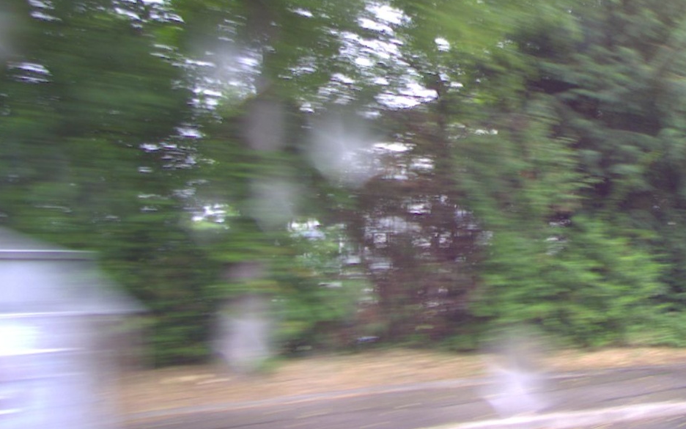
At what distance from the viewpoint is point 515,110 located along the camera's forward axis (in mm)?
9625

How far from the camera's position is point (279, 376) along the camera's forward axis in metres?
7.10

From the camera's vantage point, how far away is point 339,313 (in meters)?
8.52

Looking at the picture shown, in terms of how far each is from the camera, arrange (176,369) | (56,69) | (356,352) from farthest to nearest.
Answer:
1. (356,352)
2. (176,369)
3. (56,69)

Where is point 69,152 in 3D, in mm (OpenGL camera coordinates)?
(-2353, 510, -6735)

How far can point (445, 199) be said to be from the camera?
8.94 metres

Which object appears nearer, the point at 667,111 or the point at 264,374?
the point at 264,374

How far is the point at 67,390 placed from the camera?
663 cm

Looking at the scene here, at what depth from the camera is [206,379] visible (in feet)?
22.3

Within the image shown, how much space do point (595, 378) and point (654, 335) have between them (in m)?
2.62

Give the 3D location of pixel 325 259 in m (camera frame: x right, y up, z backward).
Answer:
(-0.19, -0.50, -8.35)

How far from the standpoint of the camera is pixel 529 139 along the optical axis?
8.75 meters

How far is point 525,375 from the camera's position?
788cm

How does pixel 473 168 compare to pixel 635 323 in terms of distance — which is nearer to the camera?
pixel 473 168

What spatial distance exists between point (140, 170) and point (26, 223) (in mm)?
1140

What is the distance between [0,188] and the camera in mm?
6335

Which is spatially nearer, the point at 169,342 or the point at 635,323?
the point at 169,342

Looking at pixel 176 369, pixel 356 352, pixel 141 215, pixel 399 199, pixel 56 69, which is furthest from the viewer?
pixel 399 199

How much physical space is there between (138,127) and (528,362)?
498cm

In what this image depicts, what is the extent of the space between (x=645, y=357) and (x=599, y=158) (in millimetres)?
2797

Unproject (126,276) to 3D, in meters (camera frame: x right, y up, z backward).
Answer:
(-2.17, -0.61, -7.67)

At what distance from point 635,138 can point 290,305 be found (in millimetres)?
5443

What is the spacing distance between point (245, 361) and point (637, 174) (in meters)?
5.84
